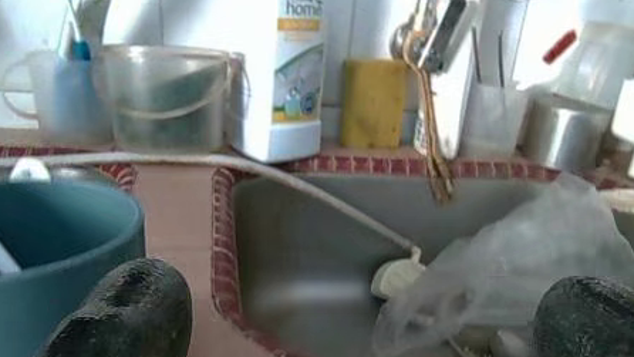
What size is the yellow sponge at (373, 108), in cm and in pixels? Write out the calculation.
Real span ≈ 9.0 cm
Edge pixels: (373, 60), (373, 147)
Apparent span = 147 - 60 = 87 px
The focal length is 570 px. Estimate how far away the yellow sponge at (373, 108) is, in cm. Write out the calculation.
Depth = focal length × real span / apparent span = 570 × 9.0 / 87 = 59.0 cm
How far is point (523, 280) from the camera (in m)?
0.54
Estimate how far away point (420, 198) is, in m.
0.60
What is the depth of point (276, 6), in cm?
48.2
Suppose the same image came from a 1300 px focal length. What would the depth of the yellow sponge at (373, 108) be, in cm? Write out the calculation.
Depth = focal length × real span / apparent span = 1300 × 9.0 / 87 = 134.5 cm
